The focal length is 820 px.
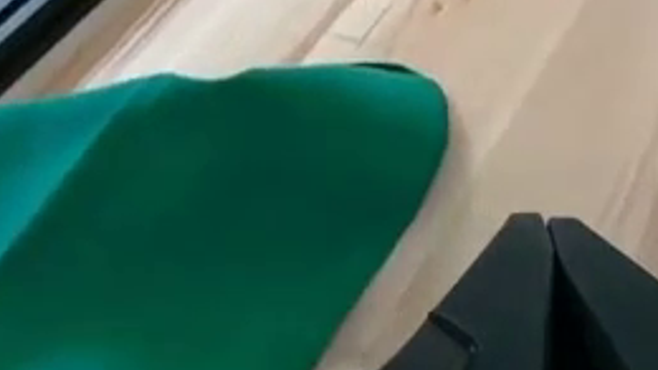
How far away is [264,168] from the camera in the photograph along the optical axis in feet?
0.889

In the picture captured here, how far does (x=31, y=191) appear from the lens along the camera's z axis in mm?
276

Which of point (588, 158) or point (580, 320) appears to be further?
point (588, 158)

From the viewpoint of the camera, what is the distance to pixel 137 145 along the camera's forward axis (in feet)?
0.854

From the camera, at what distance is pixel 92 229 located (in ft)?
0.855

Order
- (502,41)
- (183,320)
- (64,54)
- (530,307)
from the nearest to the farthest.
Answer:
(530,307)
(183,320)
(502,41)
(64,54)

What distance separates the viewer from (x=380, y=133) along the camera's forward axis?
0.295m

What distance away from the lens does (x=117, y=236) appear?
10.25 inches

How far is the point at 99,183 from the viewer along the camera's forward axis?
0.261 m

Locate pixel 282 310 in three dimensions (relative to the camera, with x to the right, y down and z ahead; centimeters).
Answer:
(-1.3, 3.9, 26.9)

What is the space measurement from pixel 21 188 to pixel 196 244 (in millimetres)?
62

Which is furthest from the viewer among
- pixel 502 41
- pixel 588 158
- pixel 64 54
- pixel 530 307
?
pixel 64 54

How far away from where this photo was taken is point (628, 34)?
0.325 metres

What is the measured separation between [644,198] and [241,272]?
0.143 meters

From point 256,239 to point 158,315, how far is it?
0.037 m

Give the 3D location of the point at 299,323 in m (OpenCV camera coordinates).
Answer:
(-0.008, 0.043, 0.270)

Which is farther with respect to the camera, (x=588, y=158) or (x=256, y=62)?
(x=256, y=62)

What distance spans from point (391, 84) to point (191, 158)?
0.084m

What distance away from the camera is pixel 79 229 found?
0.261 meters

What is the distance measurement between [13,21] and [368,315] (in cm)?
19.4

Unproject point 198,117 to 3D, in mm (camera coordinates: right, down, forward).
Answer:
(-39, -21, 262)

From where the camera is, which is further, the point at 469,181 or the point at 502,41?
the point at 502,41
